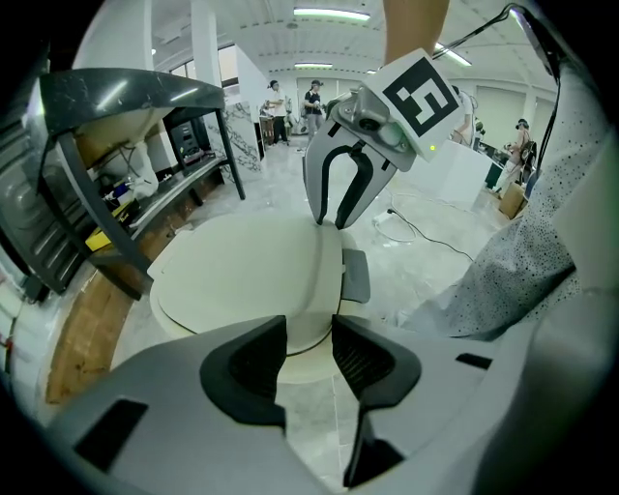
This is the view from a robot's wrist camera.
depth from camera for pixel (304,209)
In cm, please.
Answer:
104.1 cm.
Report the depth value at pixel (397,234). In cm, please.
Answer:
81.8 cm.
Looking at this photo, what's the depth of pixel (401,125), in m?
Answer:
0.094 m.
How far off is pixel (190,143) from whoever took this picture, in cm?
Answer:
123.3 cm.
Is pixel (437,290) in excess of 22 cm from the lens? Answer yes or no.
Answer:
Yes.
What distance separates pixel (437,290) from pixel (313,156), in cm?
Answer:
77.0 cm.
